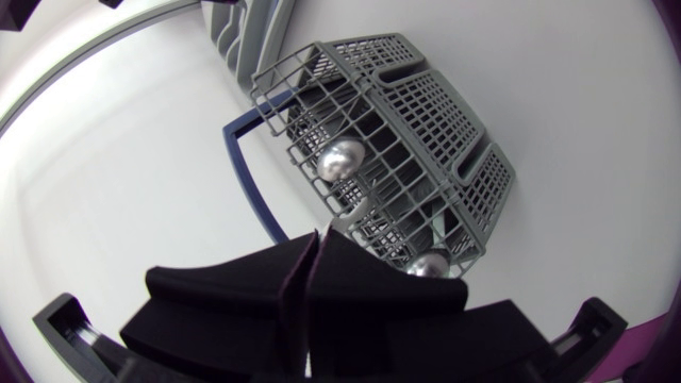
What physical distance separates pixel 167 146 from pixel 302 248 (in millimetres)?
790

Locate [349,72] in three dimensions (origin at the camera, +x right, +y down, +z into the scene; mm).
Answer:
(14, -75, 168)

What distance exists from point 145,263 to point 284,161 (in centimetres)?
53.2

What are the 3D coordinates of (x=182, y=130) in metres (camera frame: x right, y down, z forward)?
(-0.501, -0.146, 0.697)

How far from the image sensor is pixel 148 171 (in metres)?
0.61

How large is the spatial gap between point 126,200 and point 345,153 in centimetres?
76.3

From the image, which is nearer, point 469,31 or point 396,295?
point 396,295

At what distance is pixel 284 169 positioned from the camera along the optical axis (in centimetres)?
73.2

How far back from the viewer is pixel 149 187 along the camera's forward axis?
0.59 meters

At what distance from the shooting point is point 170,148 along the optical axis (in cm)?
66.2

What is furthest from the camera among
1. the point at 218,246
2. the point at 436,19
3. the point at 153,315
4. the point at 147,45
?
the point at 147,45

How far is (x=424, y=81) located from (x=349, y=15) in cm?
15.2

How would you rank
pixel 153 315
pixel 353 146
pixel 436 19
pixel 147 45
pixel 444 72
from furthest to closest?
pixel 147 45, pixel 444 72, pixel 436 19, pixel 353 146, pixel 153 315

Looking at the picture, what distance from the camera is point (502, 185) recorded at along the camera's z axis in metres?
0.18

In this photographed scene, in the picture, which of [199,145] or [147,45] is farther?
[147,45]

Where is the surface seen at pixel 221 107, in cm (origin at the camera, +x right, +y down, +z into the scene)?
(-38.6, -23.3, 77.4)

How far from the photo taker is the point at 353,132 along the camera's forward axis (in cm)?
17.9

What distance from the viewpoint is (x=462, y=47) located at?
0.623 ft

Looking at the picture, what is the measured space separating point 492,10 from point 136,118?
3.244 feet

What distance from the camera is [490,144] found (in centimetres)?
20.0

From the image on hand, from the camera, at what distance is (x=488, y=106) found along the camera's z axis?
0.657 ft

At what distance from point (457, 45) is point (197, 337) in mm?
272
